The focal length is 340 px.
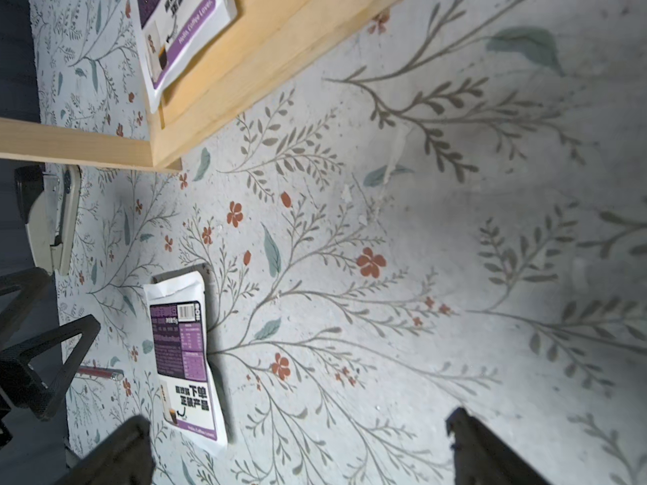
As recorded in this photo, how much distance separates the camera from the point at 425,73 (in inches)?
5.66

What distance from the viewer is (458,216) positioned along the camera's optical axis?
0.14 meters

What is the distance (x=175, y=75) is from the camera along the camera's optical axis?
0.20 meters

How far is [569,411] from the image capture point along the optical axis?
119 mm

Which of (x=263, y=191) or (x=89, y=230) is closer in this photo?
(x=263, y=191)

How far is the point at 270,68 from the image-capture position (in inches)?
6.51

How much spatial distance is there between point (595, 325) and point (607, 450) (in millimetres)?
38

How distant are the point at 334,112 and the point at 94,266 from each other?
0.37 meters

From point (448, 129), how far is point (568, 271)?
6.5cm

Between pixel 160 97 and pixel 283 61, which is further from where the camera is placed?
pixel 160 97

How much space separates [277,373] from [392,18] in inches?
7.35

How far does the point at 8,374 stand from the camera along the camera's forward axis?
0.859 feet

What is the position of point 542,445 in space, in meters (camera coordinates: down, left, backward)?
(0.068, -0.078, -0.124)

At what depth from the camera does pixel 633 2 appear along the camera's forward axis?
0.11 m

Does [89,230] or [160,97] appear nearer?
[160,97]

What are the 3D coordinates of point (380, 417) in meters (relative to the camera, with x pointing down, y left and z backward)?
(0.079, -0.027, -0.163)

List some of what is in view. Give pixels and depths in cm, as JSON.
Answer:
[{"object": "thin red pen", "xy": [97, 373], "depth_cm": 39.3}]

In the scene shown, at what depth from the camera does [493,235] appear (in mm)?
131
